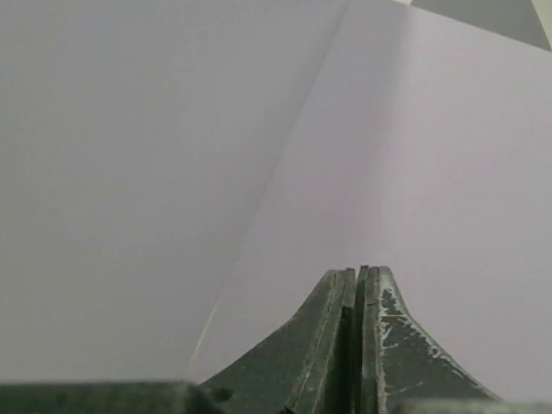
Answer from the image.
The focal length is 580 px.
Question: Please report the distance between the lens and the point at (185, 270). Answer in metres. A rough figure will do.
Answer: Approximately 0.92 m.

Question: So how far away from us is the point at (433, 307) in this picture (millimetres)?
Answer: Approximately 819 mm.

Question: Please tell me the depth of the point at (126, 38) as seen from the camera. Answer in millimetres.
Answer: Approximately 668 mm.

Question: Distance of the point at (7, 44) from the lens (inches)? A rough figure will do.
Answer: Approximately 23 in.

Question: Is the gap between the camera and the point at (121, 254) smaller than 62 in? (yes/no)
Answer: Yes.

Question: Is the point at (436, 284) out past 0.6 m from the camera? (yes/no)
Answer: Yes.

